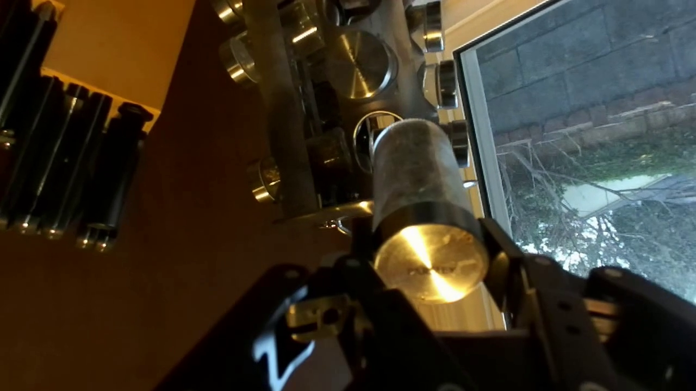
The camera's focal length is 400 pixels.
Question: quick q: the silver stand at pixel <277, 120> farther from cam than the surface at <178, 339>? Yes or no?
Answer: no

